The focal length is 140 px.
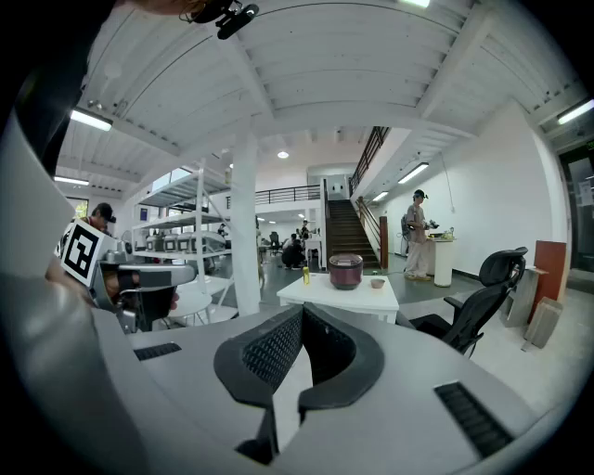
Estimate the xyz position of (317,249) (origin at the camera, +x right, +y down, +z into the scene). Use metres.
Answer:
(0.352, 0.332, 3.578)

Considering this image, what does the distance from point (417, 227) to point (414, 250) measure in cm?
44.4

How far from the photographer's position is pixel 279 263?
14.565ft

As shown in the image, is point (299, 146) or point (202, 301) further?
point (299, 146)

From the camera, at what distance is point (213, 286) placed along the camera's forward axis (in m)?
1.44

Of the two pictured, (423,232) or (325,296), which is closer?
(325,296)

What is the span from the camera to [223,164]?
260.85 inches

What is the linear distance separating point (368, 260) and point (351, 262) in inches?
114.57

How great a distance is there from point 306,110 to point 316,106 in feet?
0.50

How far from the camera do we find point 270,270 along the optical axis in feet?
12.15

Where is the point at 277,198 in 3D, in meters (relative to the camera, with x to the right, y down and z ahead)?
(-1.564, -2.201, 7.808)

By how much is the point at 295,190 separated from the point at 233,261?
670.6 cm

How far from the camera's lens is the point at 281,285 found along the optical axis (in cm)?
262.8

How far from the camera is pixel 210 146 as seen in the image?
173.4 centimetres

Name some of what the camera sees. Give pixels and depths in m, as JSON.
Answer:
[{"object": "rice cooker", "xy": [345, 271], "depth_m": 0.901}]

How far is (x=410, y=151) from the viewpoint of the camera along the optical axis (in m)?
2.26

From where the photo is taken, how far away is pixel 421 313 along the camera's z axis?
1318 mm

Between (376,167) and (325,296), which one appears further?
(376,167)
